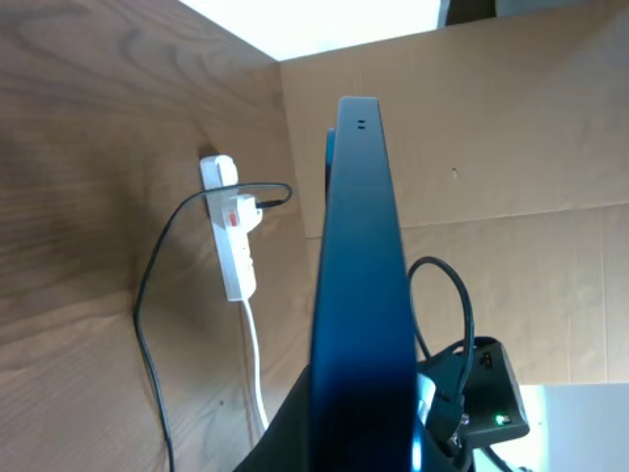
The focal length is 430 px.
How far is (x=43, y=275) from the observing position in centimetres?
34.2

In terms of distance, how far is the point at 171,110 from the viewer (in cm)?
53.8

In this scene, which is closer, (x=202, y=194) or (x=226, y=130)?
(x=202, y=194)

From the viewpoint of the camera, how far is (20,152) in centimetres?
33.5

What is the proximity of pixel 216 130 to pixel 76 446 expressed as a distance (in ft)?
1.447

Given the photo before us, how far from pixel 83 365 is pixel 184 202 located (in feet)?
0.746

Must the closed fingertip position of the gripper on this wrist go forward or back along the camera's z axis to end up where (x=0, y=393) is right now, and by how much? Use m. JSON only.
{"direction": "forward", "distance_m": 0.206}

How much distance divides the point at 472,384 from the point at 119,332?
0.318 meters

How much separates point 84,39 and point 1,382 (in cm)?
29.9

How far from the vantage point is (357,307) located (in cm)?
6.8

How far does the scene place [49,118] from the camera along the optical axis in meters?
0.363

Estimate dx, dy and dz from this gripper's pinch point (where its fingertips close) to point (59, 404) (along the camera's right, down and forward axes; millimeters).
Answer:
(-203, 96, 248)

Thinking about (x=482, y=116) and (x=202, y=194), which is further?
(x=482, y=116)

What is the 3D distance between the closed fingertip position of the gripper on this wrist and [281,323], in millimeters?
742

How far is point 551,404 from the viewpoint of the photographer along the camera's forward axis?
352.8cm

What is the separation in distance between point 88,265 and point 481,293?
806 millimetres

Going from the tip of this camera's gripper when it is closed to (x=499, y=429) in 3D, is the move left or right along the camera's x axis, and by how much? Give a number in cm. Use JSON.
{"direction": "right", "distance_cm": 11.6}

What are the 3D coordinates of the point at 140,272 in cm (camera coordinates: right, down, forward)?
(-17.6, 3.7, 45.1)

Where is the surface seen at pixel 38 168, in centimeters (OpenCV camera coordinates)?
(-21.4, -5.3, 34.9)

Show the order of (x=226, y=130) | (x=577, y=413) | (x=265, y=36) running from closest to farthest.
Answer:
(x=226, y=130)
(x=265, y=36)
(x=577, y=413)

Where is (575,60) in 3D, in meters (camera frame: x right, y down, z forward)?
(0.515, -0.345, 0.792)

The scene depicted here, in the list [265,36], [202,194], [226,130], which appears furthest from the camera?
[265,36]

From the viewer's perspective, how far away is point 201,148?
599 millimetres

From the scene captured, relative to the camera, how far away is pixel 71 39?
0.395m

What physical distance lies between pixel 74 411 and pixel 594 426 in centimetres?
436.2

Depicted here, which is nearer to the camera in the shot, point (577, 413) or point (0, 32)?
point (0, 32)

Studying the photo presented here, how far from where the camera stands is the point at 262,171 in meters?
0.814
